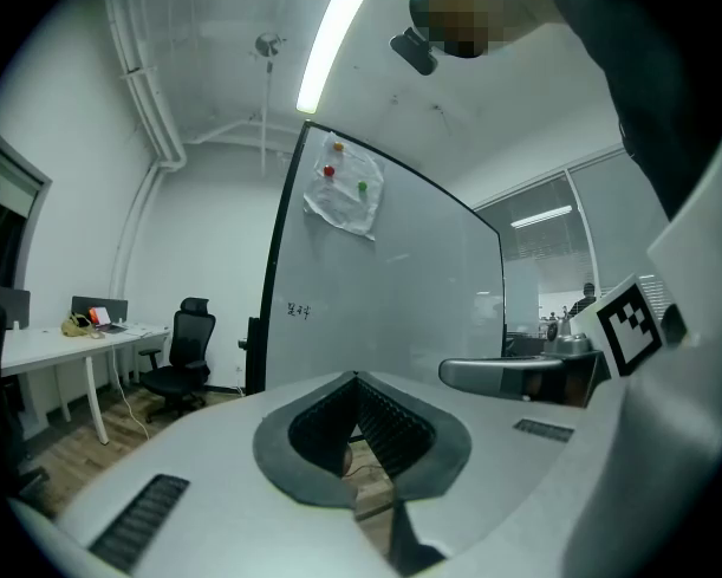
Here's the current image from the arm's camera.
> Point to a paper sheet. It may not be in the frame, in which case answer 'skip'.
x=349, y=188
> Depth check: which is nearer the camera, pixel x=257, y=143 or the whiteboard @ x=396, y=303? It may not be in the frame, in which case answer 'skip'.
whiteboard @ x=396, y=303
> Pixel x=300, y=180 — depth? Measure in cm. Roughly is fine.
38
